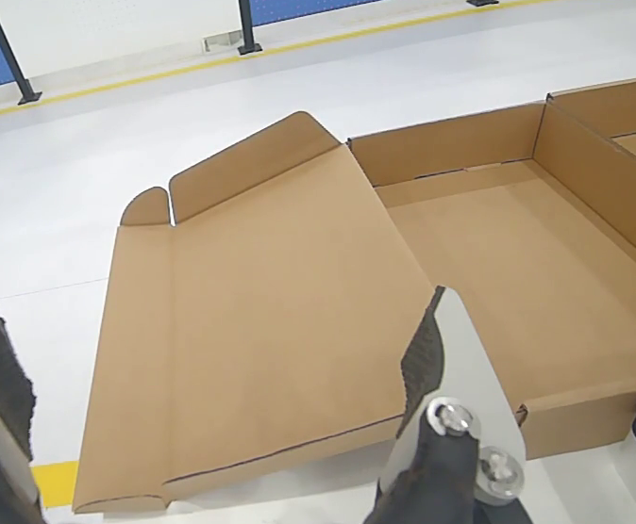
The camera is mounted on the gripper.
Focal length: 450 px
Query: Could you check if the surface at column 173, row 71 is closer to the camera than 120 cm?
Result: no
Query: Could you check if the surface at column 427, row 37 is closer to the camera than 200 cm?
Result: no
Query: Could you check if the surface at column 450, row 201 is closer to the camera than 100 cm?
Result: yes
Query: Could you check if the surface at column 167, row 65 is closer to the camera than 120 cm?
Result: no
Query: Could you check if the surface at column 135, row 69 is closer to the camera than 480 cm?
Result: yes
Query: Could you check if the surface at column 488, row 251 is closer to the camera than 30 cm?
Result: no
